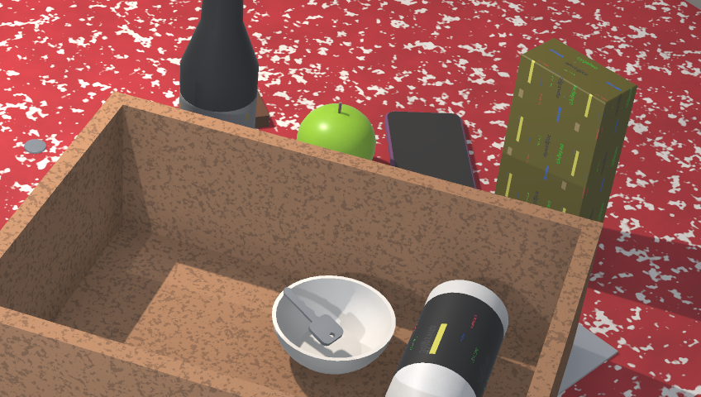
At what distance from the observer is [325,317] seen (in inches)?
44.60

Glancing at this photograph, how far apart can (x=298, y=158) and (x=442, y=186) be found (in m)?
0.109

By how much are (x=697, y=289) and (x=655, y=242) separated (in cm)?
6.1

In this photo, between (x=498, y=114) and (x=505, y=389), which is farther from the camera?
(x=498, y=114)

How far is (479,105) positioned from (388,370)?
367 mm

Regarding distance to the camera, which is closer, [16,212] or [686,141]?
[16,212]

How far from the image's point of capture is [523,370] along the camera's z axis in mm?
1149

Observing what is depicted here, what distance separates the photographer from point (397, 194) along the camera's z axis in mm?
1133

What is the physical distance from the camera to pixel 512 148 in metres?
1.224

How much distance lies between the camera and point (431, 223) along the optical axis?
1.138m

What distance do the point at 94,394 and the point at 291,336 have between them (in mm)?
200

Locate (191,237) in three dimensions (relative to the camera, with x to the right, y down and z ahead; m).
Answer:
(-0.125, 0.031, 1.222)

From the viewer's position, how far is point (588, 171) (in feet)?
3.851

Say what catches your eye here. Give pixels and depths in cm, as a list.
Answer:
- bowl (348, 310): 116.3 cm
- key (317, 323): 112.7 cm

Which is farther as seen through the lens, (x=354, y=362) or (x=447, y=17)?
(x=447, y=17)

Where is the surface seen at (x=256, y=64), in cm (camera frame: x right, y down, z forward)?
(-7.2, -10.2, 118.3)

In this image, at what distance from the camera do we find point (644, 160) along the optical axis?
1379 mm

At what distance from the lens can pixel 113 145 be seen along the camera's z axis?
116.9 centimetres
